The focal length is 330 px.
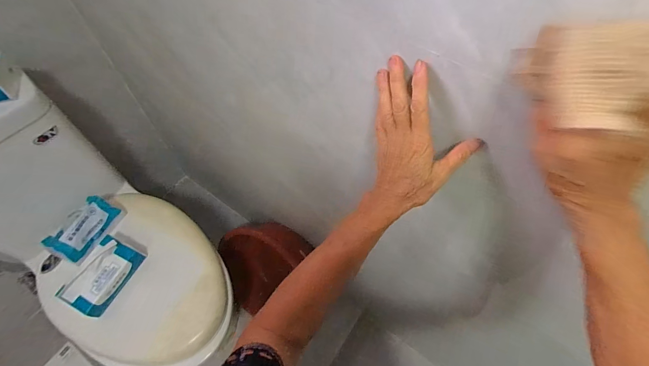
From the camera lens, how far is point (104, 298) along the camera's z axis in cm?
71.0

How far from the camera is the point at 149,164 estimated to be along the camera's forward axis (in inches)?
48.52

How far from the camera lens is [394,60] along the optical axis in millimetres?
341

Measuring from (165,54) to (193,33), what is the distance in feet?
0.401

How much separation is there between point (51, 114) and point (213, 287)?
1.712ft

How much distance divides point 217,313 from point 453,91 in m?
0.708

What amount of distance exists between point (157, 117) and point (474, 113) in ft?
3.777

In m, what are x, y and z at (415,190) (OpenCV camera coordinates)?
(0.097, 0.008, 0.348)

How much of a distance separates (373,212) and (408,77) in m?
0.147

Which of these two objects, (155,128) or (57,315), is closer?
(57,315)

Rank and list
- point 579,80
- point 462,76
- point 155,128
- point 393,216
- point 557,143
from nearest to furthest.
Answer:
point 579,80 < point 557,143 < point 462,76 < point 393,216 < point 155,128

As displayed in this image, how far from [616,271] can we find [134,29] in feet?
3.823

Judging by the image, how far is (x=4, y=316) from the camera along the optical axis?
1.029 m

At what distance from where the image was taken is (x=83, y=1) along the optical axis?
0.787 metres

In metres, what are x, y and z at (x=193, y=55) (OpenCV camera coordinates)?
(-0.465, -0.453, 1.165)

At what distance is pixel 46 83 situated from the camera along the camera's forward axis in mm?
769

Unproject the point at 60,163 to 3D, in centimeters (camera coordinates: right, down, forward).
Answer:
(-72.1, -5.3, 89.3)

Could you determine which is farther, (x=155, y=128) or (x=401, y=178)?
(x=155, y=128)

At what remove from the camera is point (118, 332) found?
718 mm

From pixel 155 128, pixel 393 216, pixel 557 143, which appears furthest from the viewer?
pixel 155 128

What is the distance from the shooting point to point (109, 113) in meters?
1.011

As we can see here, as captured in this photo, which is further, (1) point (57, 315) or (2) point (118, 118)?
(2) point (118, 118)

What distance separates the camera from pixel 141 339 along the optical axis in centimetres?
71.6
